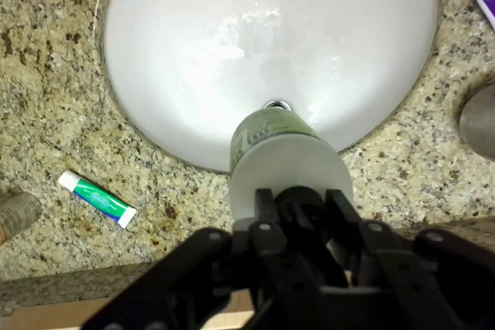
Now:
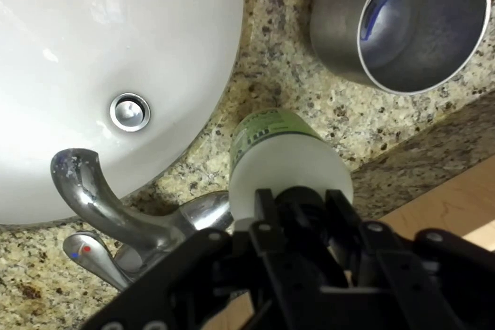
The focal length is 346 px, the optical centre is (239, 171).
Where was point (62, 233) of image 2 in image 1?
[217, 179]
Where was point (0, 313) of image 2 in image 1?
[141, 217]
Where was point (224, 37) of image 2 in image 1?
[396, 93]
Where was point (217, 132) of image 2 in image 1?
[360, 153]
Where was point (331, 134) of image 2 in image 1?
[440, 188]
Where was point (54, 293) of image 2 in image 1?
[185, 220]
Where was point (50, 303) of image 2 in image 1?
[178, 226]
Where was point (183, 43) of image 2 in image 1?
[366, 86]
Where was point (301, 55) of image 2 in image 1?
[444, 124]
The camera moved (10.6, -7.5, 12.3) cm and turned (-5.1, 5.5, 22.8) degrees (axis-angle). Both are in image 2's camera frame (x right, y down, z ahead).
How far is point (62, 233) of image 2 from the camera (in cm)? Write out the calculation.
Match in image 1: (217, 179)
Lens distortion: small
Without the rotation = (217, 179) rotated by (5.1, -5.5, -22.8) degrees = (183, 163)
Parallax in x = 183 − 62 = 121 px
Pixels from centre = 183 − 239 = -56 px
Depth = (focal length × move right − pixels from centre × move ahead) / parallax = (346 × 10.6 − (-56) × 12.3) / 121 = (3667.6 − (-688.8)) / 121 = 4356.4 / 121 = 36.0 cm
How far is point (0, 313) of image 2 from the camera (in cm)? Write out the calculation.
Match in image 1: (141, 217)
Lens distortion: small
Without the rotation = (141, 217) rotated by (5.1, -5.5, -22.8) degrees = (127, 229)
Parallax in x = 127 − 0 = 127 px
Pixels from centre = 127 − 239 = -112 px
Depth = (focal length × move right − pixels from centre × move ahead) / parallax = (346 × 10.6 − (-112) × 12.3) / 127 = (3667.6 − (-1377.6)) / 127 = 5045.2 / 127 = 39.7 cm
